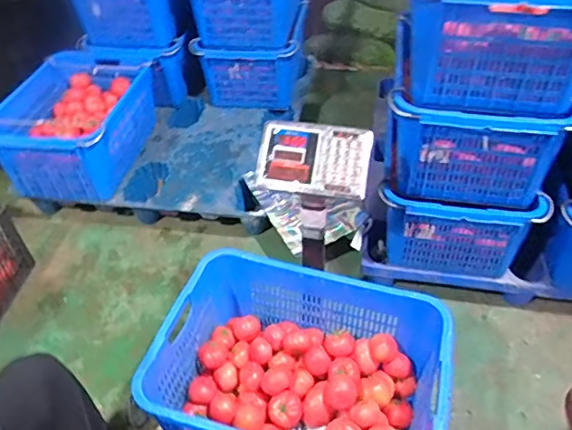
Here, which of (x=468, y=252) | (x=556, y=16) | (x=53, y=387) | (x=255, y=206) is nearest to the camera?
(x=556, y=16)

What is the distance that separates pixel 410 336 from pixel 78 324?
48.52 inches

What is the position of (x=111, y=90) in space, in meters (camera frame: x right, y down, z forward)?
(-0.799, -0.572, 2.325)

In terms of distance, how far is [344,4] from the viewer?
2399 mm

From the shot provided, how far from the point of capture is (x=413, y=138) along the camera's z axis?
4.250 feet

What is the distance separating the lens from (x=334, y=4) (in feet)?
7.94

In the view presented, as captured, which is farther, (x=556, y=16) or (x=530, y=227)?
(x=530, y=227)

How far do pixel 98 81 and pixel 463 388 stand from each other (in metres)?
1.95

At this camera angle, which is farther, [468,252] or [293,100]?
[293,100]

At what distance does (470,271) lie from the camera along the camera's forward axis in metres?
1.65

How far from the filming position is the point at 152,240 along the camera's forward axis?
215.9cm

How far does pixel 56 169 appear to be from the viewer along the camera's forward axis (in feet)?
6.58

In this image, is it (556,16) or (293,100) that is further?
(293,100)

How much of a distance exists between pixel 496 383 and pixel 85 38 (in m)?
2.17

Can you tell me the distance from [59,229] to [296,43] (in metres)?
1.32

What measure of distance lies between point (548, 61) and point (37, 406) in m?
1.31

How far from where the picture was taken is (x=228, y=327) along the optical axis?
58.53 inches

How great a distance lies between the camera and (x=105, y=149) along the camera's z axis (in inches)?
75.08

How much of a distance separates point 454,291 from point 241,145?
1052 mm

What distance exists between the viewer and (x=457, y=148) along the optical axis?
4.121 ft

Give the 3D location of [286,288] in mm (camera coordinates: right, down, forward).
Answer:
(1, 199, 1455)

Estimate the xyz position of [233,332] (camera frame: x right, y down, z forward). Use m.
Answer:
(-0.144, 0.321, 1.468)

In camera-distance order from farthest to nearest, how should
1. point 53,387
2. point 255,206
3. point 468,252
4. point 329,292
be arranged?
1. point 255,206
2. point 468,252
3. point 329,292
4. point 53,387
